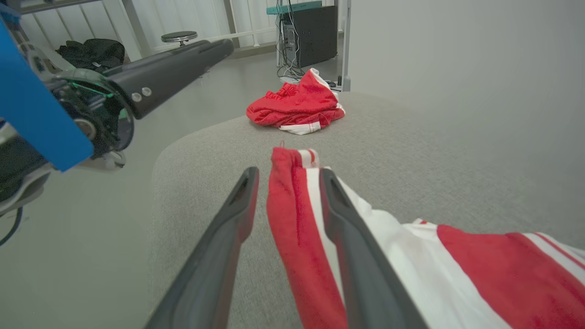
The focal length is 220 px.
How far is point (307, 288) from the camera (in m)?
0.163
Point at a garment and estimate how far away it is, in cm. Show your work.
Location: (299, 108)
Edge pixels: (265, 125), (331, 90)
Size in pixels = sqrt((331 - 265)**2 + (125 - 90)**2) = 75 px
True size ~ 13.2 cm
Distance from the camera = focal length * true size / size in pixels = 220 * 13.2 / 75 = 38.7 cm
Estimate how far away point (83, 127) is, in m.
0.114
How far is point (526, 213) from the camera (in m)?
0.227
